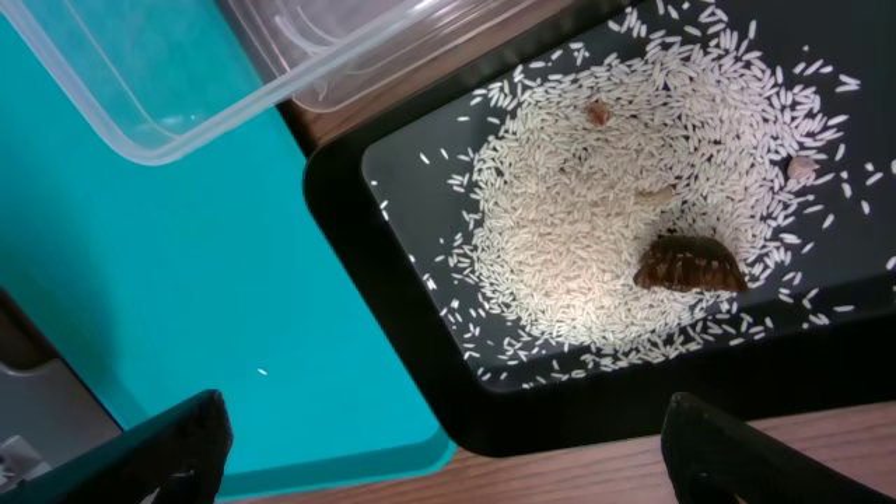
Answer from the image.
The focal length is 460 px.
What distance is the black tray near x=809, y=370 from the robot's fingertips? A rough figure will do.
Looks like 202 mm.
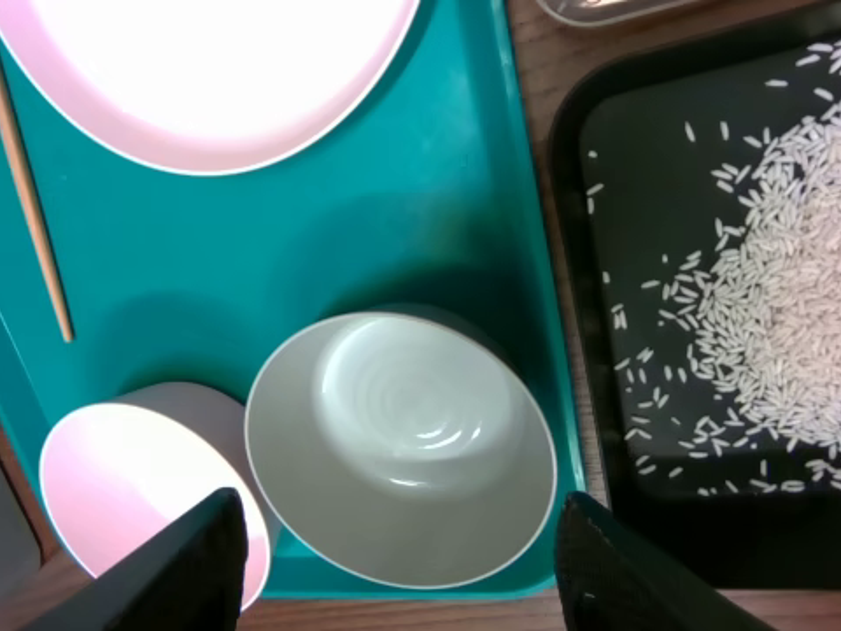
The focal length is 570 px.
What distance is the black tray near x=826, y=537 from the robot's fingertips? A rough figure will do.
Looks like 223 mm.
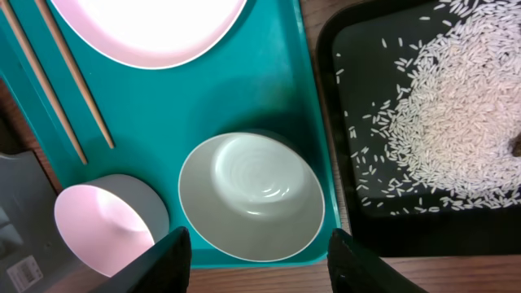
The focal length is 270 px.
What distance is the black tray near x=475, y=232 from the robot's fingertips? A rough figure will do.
Looks like 225 mm.
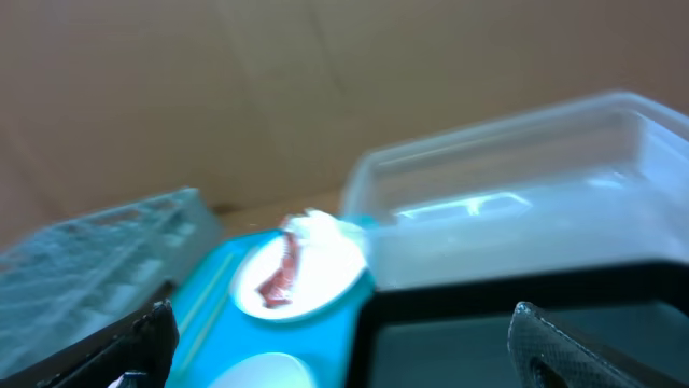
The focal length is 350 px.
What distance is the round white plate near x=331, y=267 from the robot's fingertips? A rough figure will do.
Looks like 373 mm.
